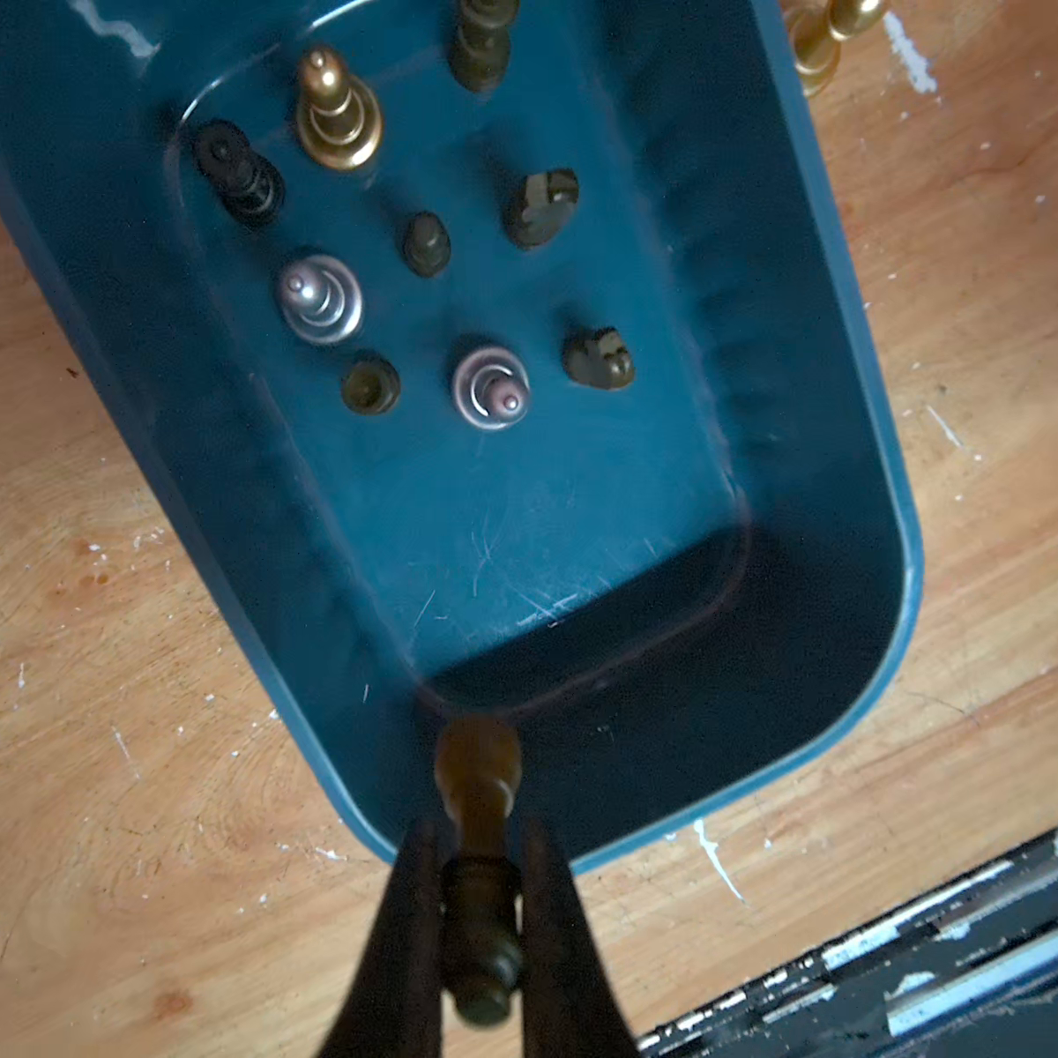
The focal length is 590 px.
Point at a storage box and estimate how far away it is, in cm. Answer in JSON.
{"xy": [533, 532], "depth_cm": 21.0}
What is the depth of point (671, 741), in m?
0.18
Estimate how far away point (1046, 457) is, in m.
0.22
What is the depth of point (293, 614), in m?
0.16
